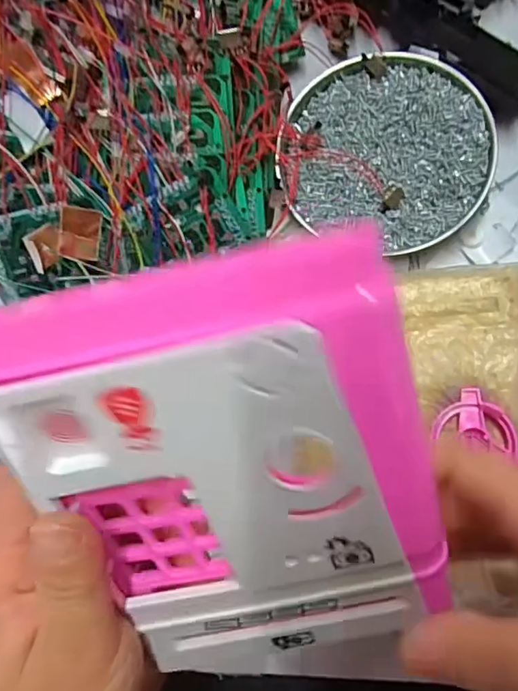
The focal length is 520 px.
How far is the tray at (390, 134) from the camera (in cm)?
33.8
